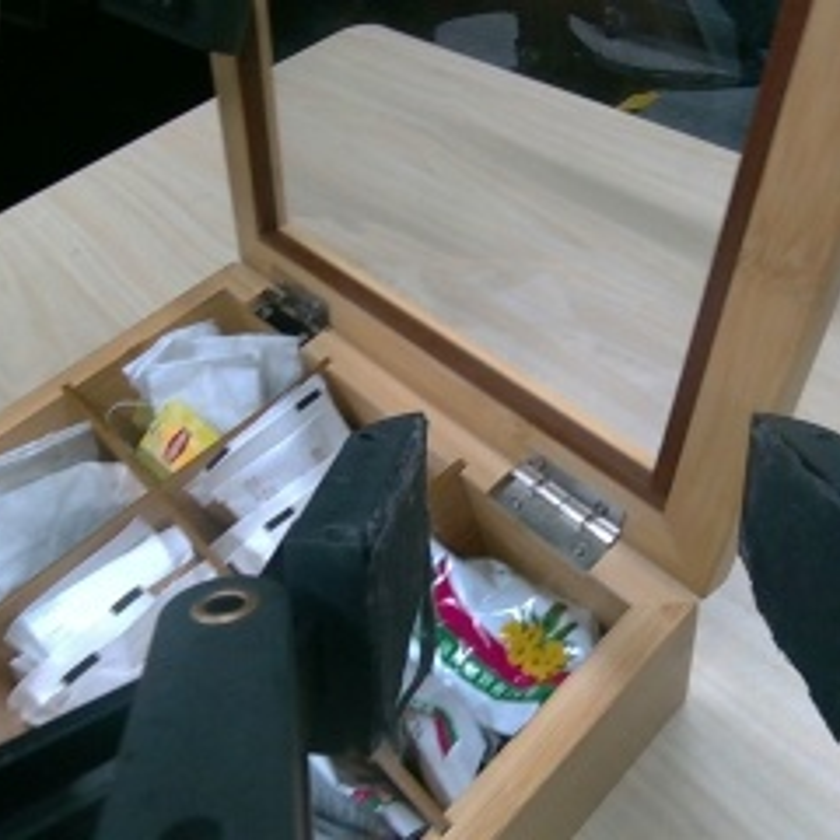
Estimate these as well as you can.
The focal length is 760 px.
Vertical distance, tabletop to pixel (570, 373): 10.2 cm
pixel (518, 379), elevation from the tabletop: 9.3 cm
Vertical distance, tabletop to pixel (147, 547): 6.3 cm
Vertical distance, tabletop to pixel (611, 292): 12.6 cm
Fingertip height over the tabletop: 16.7 cm
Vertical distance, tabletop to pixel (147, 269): 0.0 cm
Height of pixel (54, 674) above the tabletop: 6.4 cm
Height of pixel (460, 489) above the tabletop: 6.9 cm
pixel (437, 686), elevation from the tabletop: 6.6 cm
